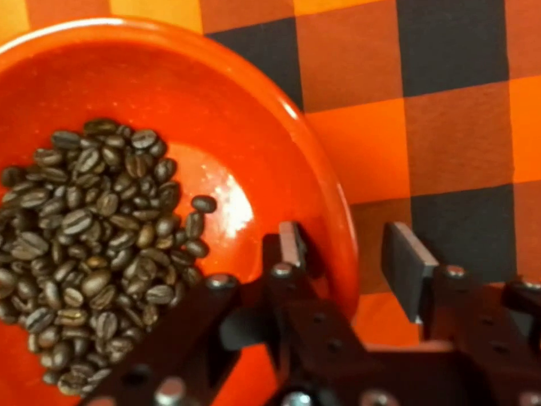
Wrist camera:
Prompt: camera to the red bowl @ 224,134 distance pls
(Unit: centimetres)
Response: Maybe 17.8 centimetres.

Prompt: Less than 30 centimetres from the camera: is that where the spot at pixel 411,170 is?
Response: yes

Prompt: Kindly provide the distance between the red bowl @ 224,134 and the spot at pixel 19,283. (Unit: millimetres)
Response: Estimated: 113 millimetres.

